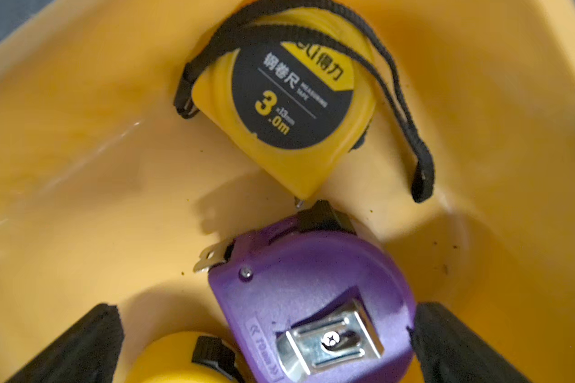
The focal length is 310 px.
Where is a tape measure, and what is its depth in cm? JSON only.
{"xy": [279, 78], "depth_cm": 9.6}
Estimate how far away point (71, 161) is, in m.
0.13
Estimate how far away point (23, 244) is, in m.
0.14
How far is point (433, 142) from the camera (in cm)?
12.1
